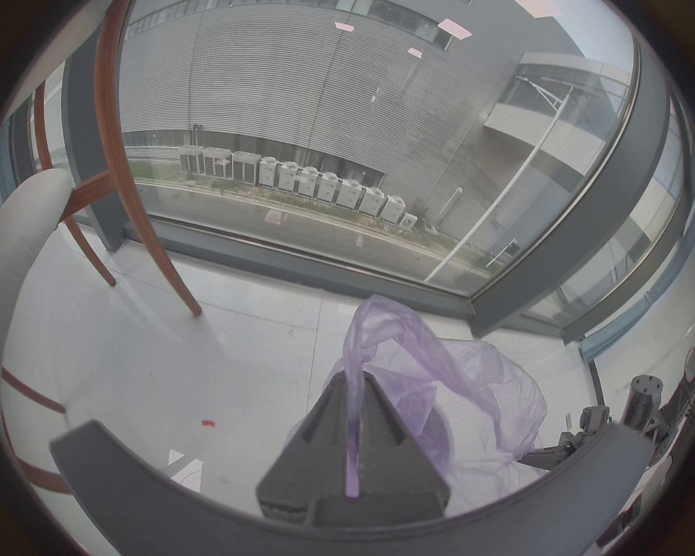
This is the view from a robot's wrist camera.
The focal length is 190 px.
> If I'm looking through this camera, how far away is the surface at [376, 165]? Use centimetres. Reply in plain English.
The estimated depth of the surface at [376, 165] from the camera is 37.1 centimeters.
> Which is further into the scene, the surface at [434, 283] or the surface at [280, 413]? Reply in plain English.
Comparing the surface at [280, 413] and the surface at [434, 283], the more distant object is the surface at [434, 283].
> Of the surface at [329, 312] and the surface at [447, 324], which one is farther from the camera? Reply in plain English.
Checking the surface at [447, 324] against the surface at [329, 312], the farther from the camera turns out to be the surface at [447, 324].
> Which is at a greater distance from the camera, the surface at [225, 315] or the surface at [511, 277]? Reply in plain English.
Comparing how far the surface at [225, 315] and the surface at [511, 277] are from the camera, the farther is the surface at [511, 277].
> Calculate the distance from the surface at [511, 277] to the surface at [376, 165]. Use centimetres. Reply in plain English.
A straight line from the surface at [511, 277] to the surface at [376, 165] would be 61.8 centimeters long.
